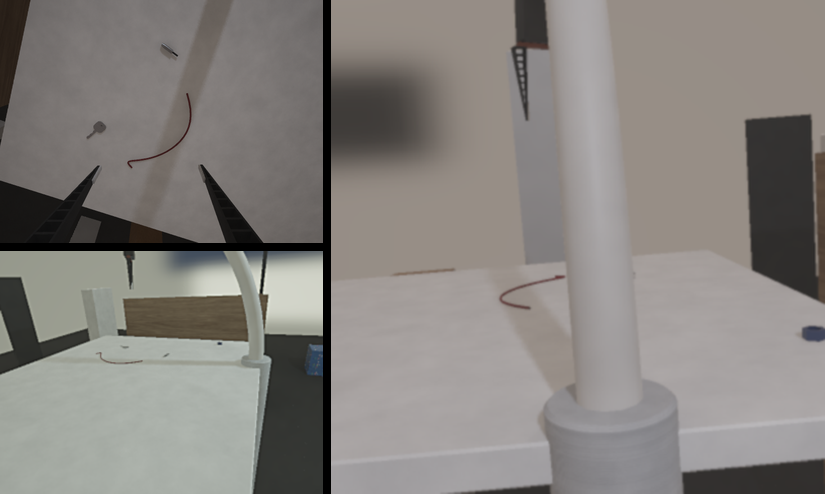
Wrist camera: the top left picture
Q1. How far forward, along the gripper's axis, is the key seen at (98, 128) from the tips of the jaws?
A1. Roughly 9.6 in

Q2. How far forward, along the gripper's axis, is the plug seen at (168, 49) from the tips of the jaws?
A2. Roughly 9.3 in

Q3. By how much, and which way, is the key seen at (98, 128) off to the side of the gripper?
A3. 5.5 in left

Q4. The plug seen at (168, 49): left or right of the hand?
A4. Right

